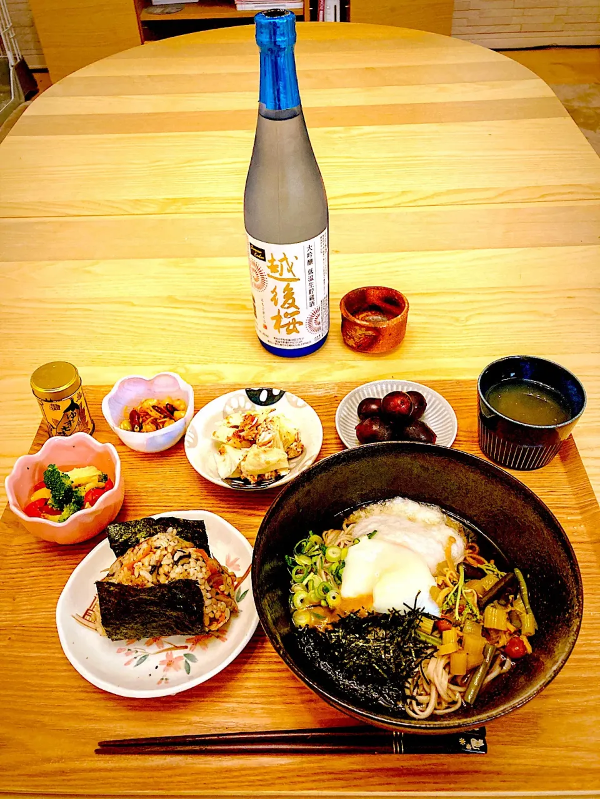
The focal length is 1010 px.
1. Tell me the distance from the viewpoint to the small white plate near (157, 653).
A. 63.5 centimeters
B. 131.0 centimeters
A. 63.5 centimeters
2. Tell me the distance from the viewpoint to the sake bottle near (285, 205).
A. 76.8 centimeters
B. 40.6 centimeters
A. 76.8 centimeters
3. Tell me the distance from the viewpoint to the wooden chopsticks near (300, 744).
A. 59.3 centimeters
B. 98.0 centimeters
A. 59.3 centimeters
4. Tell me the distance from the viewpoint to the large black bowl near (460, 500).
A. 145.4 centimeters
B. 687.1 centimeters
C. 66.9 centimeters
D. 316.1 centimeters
C. 66.9 centimeters
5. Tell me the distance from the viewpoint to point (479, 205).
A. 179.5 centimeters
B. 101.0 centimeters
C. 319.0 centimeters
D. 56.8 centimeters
B. 101.0 centimeters
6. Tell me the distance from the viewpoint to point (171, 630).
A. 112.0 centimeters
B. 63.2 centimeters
B. 63.2 centimeters
